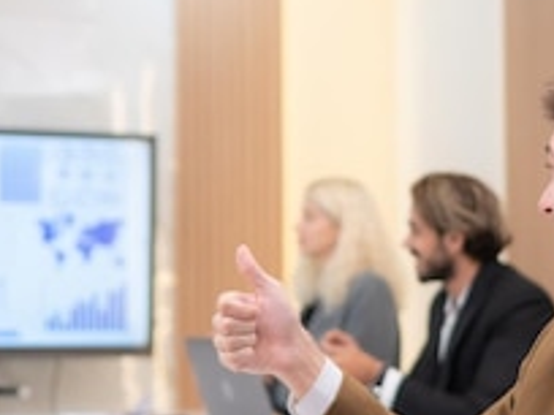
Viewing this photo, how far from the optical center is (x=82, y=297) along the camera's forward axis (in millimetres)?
6377

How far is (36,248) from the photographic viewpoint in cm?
633

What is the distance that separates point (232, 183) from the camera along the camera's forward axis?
679 cm

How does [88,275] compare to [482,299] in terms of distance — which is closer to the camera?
[482,299]

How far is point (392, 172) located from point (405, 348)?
33.5 inches

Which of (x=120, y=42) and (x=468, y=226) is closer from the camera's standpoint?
(x=468, y=226)

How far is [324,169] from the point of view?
7.05 metres

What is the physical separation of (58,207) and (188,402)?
1102 millimetres

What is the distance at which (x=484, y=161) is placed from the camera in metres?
6.27

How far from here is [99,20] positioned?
22.2 ft

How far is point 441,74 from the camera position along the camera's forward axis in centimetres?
671

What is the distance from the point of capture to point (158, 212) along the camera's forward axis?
6.71 meters

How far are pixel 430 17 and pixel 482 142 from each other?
82 cm

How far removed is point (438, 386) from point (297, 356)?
6.38 ft

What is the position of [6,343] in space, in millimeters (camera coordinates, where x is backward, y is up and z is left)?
(-6254, -574, 1142)

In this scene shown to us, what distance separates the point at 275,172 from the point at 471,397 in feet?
11.1

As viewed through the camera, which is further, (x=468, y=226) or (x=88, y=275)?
(x=88, y=275)

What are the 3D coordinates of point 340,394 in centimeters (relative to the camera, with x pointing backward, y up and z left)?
(-205, -26, -9)

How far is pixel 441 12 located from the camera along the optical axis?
6.72m

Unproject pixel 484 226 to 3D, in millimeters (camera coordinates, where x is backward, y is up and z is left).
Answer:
(-4045, -52, -566)

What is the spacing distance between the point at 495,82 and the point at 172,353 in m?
1.89
